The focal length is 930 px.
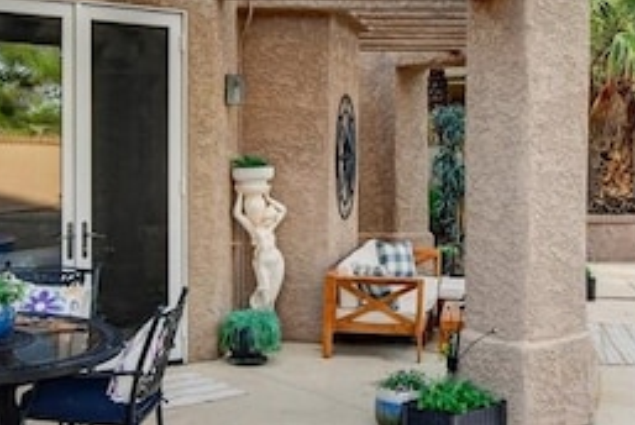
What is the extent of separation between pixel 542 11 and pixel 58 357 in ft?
12.1

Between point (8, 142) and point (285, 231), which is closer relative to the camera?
point (8, 142)

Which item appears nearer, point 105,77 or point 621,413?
point 621,413

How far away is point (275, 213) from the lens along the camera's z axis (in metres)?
9.37

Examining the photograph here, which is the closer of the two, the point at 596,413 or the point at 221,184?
the point at 596,413

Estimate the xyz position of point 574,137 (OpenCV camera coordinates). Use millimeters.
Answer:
(1801, -524, 6325)

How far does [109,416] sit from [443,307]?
413 centimetres

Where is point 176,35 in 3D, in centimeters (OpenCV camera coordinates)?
(-127, -164, 876)

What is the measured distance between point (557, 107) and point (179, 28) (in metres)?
3.98

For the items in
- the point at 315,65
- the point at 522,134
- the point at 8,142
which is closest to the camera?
the point at 522,134

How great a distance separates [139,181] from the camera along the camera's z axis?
8.72 m

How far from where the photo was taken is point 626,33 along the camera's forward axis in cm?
1405

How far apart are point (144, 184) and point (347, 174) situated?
2673mm

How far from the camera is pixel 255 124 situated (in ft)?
32.3

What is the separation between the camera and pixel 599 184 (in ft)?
55.1

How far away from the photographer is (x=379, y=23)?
10132mm

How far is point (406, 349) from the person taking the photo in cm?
952

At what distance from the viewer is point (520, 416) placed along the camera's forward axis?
6.33 metres

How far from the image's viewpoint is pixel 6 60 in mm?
7957

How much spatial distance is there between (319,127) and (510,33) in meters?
3.82

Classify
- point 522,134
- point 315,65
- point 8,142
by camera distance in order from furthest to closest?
point 315,65 > point 8,142 > point 522,134

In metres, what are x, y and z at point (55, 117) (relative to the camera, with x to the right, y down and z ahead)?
(-2.16, -0.82, 8.24)

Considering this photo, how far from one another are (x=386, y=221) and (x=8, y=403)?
8.06 meters
